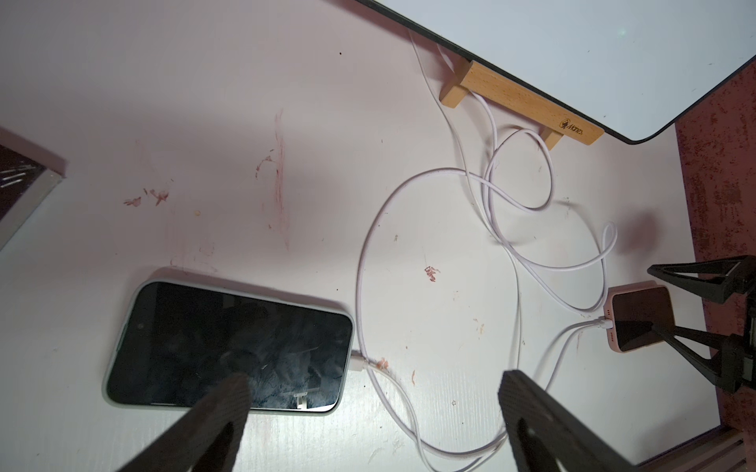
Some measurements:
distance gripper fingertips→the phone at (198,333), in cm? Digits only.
14.4
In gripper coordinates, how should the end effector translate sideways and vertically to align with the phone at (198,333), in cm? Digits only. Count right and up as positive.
[-11.8, -4.7]
